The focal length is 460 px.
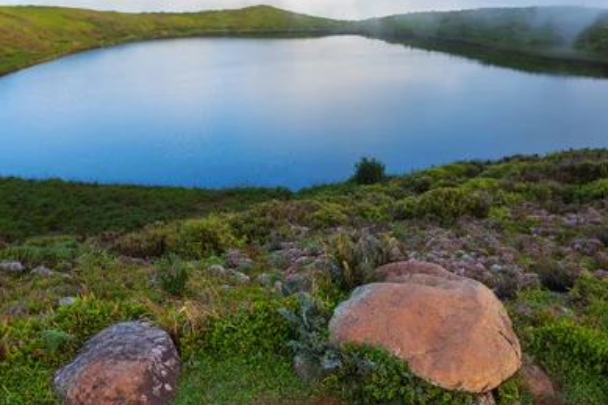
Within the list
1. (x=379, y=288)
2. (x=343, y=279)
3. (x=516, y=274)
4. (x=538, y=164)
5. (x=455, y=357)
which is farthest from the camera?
(x=538, y=164)

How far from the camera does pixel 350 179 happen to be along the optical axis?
3217 cm

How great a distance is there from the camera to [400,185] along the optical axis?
2516 centimetres

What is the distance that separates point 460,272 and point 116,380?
304 inches

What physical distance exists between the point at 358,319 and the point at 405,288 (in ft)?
2.68

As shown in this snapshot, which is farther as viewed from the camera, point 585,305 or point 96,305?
point 585,305

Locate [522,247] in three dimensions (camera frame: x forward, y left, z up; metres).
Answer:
(12.48, -5.88, -1.23)

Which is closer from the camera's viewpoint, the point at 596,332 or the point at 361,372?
the point at 361,372

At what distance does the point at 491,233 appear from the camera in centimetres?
1377

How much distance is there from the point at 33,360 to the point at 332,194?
806 inches

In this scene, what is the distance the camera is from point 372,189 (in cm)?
2440

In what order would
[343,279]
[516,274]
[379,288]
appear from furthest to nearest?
[516,274]
[343,279]
[379,288]

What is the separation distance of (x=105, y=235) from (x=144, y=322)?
12739 mm

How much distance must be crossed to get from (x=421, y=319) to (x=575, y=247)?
8.81m

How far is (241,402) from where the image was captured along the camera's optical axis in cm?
544

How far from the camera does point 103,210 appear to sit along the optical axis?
27.1 m

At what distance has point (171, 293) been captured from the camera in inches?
326

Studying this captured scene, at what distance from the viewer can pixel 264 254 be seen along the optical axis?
41.5ft

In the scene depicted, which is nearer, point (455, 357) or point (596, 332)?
point (455, 357)

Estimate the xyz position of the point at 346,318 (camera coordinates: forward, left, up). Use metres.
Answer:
(5.91, -0.54, -1.49)

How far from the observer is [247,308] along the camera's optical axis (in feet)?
22.8

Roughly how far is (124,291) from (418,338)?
225 inches

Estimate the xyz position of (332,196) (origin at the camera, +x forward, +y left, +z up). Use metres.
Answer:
(23.73, -1.44, 0.31)
